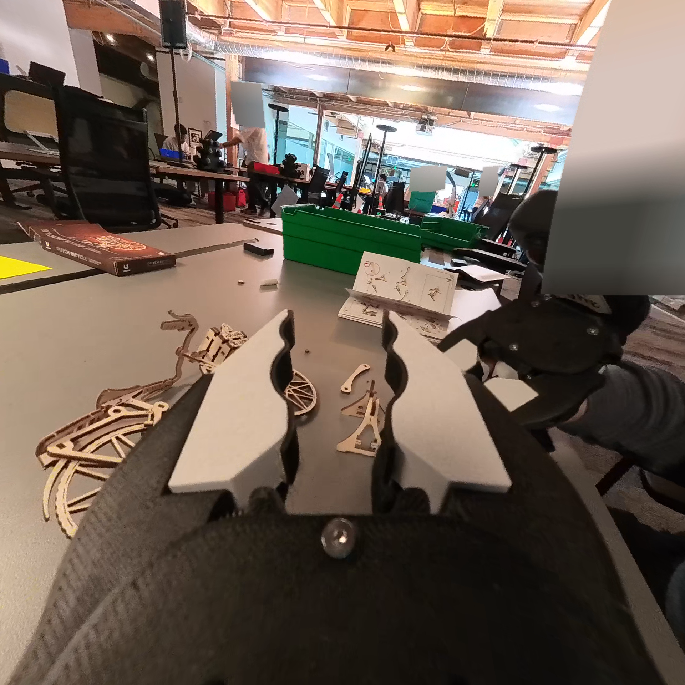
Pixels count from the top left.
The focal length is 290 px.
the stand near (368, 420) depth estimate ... 22.5 centimeters.
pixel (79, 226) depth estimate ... 47.8 centimeters.
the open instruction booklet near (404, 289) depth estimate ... 47.1 centimeters.
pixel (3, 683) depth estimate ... 9.5 centimeters.
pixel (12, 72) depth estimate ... 309.4 centimeters.
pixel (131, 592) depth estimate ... 4.4 centimeters.
